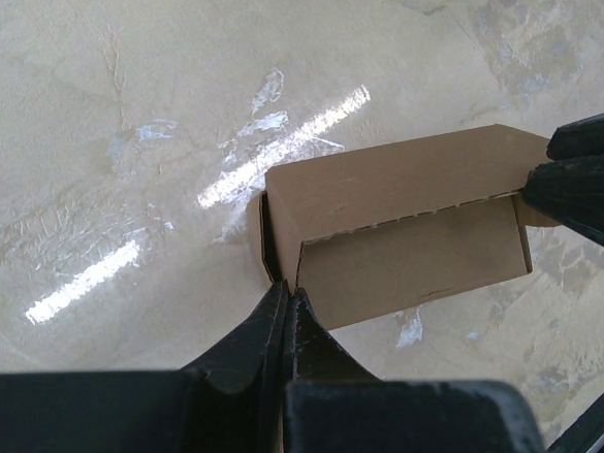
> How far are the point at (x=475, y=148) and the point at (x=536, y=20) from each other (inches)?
8.5 inches
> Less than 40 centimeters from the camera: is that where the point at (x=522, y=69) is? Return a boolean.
true
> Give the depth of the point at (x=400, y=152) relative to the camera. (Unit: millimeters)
159 millimeters
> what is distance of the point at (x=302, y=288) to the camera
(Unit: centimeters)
13.8 centimeters
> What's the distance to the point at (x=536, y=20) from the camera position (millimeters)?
294 millimeters
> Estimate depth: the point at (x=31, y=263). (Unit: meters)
0.231 meters
